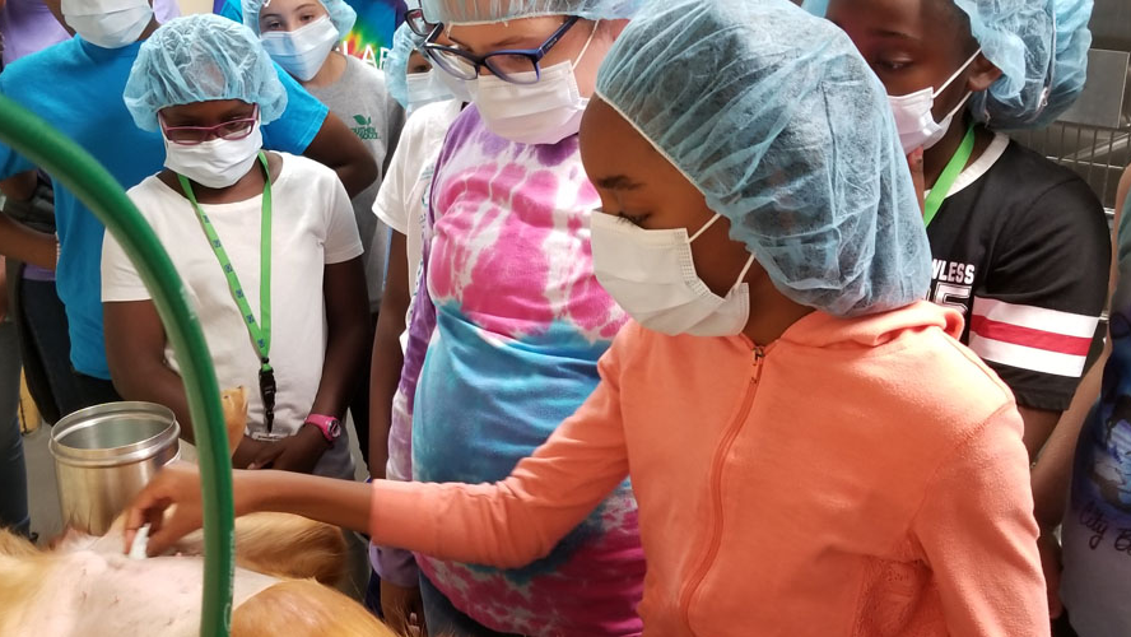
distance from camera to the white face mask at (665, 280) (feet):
3
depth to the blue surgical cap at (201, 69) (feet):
6
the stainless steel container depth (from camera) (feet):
4
